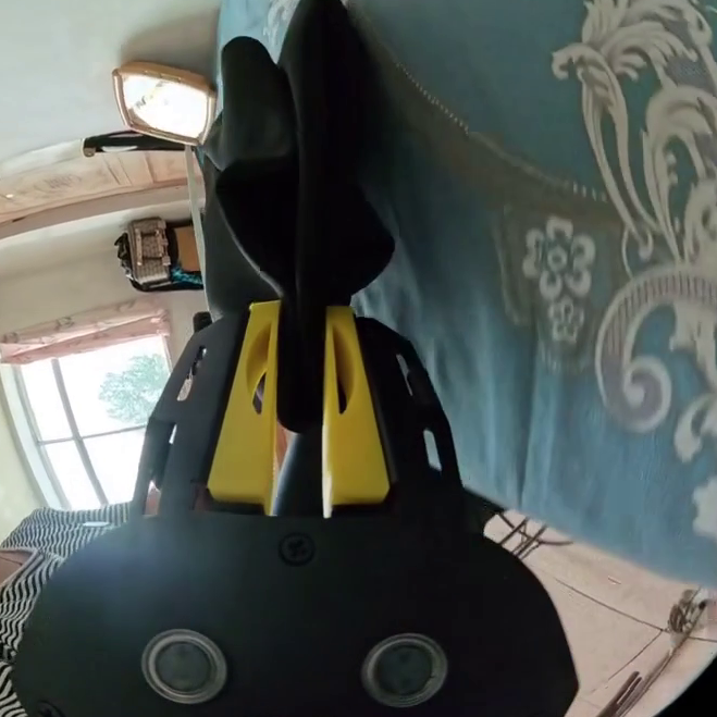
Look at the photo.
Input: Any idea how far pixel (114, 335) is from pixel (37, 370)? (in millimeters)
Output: 1628 mm
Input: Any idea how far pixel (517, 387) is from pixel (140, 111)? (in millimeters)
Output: 1765 mm
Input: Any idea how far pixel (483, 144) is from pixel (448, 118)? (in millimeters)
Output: 43 mm
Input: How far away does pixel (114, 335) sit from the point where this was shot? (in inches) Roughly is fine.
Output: 131 in
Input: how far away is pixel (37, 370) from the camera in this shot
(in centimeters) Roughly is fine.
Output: 295 cm
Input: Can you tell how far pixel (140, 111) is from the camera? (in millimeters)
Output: 881 mm
